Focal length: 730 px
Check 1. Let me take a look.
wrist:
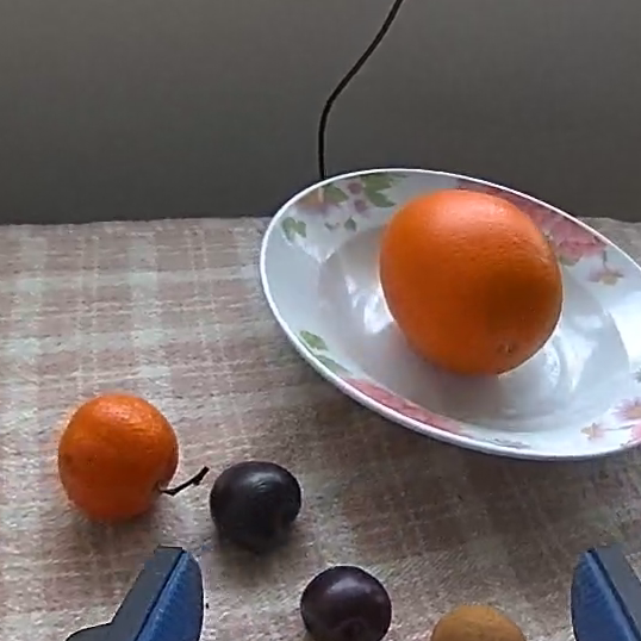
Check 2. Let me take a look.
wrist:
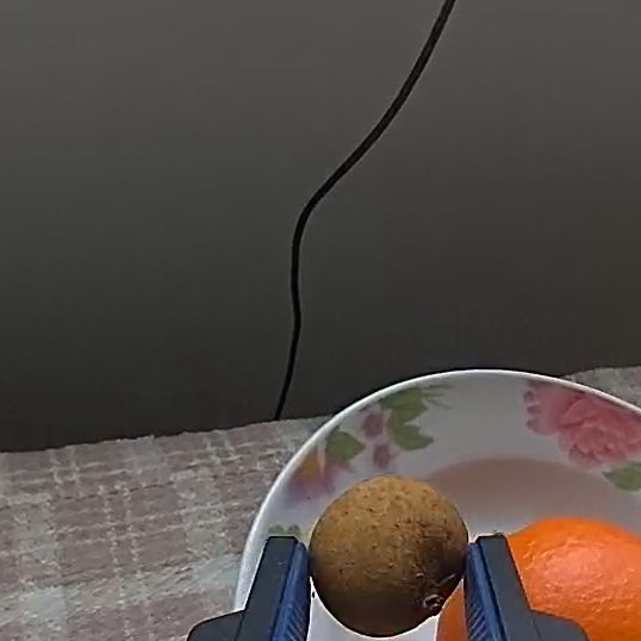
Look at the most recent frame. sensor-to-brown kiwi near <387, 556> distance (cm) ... 11.5
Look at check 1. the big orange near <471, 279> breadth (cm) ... 6.5
